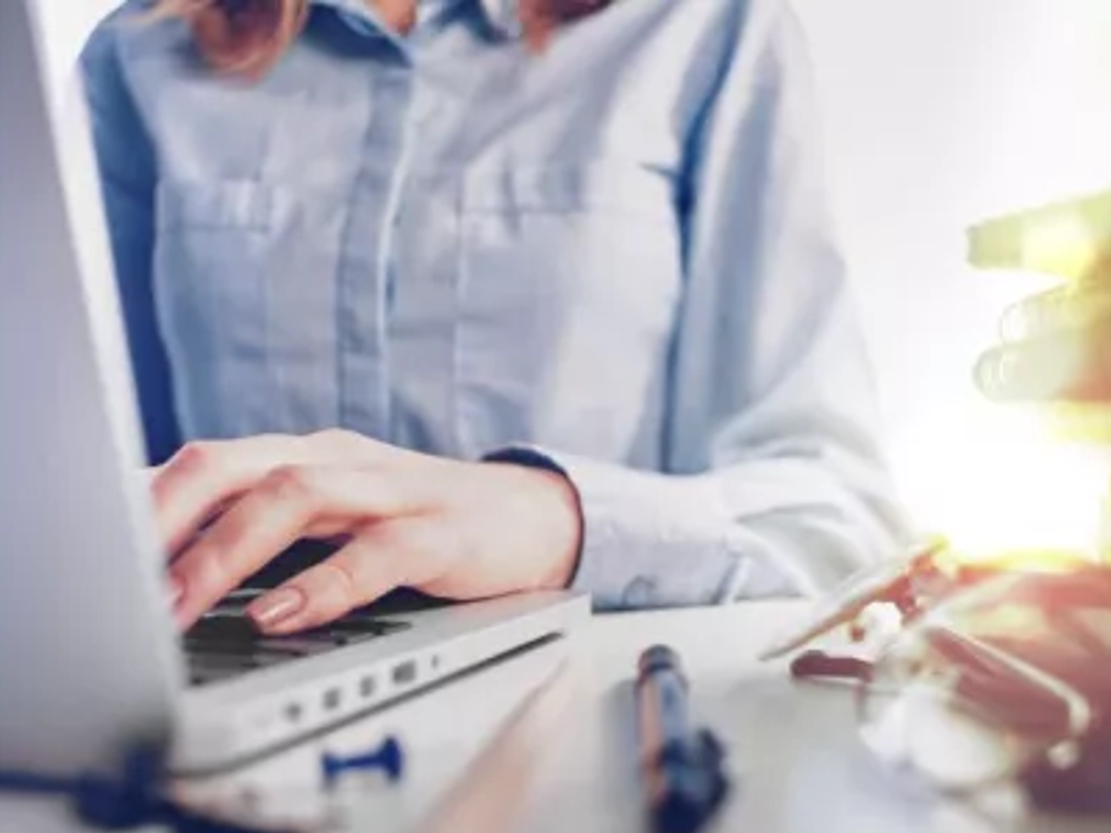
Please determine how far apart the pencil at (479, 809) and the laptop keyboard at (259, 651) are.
About 24.0cm.
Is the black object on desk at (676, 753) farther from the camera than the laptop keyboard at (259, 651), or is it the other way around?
The laptop keyboard.
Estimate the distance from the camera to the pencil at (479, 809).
About 60.2cm.
